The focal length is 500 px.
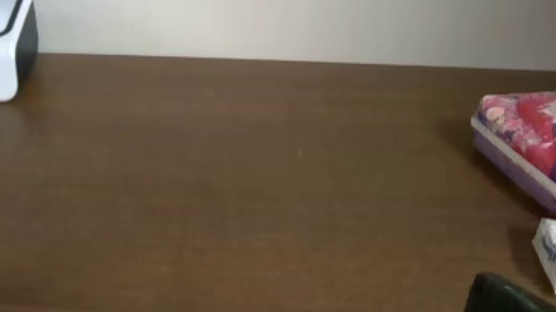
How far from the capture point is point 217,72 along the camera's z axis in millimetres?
581

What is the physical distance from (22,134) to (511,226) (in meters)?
0.414

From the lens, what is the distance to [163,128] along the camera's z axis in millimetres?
464

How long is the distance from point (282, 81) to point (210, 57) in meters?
0.104

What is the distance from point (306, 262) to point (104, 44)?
1.319 feet

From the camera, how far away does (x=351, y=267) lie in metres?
0.343

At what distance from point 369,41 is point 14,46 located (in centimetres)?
41.0

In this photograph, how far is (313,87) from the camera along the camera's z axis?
567 mm

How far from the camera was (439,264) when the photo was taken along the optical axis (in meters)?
0.356

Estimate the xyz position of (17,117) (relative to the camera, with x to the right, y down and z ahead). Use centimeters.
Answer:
(-25.5, -3.7, 45.3)

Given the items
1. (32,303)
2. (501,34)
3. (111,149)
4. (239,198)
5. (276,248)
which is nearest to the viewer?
(32,303)

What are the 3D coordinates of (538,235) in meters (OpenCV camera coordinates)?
(0.172, 0.052, 0.362)

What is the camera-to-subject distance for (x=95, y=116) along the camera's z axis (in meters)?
0.470

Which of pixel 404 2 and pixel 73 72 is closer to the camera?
pixel 73 72

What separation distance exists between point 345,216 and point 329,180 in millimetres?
46

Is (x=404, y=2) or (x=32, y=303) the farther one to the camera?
(x=404, y=2)

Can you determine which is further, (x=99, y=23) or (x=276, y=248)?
(x=99, y=23)

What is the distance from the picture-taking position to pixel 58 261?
31.4 cm

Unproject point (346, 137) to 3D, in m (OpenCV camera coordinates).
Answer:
(0.063, -0.018, 0.483)

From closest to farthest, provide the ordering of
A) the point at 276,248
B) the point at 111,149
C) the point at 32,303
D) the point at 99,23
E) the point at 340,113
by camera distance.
the point at 32,303 < the point at 276,248 < the point at 111,149 < the point at 340,113 < the point at 99,23

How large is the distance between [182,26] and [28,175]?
0.284 meters

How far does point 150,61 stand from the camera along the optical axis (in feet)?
1.939

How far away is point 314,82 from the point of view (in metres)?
0.580
